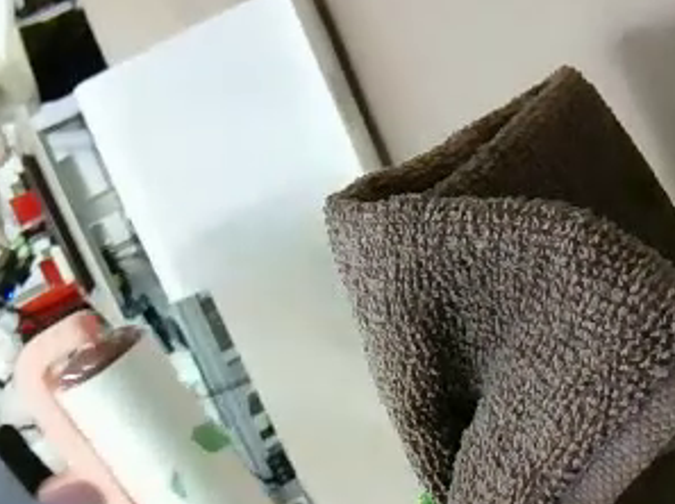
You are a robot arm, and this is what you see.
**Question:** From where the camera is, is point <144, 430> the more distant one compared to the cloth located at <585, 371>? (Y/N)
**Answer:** Y

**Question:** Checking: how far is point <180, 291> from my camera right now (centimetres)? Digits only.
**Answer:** 35.8

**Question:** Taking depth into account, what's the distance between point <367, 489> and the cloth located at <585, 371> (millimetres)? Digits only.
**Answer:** 521

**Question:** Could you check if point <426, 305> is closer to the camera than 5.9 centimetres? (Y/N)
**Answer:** N

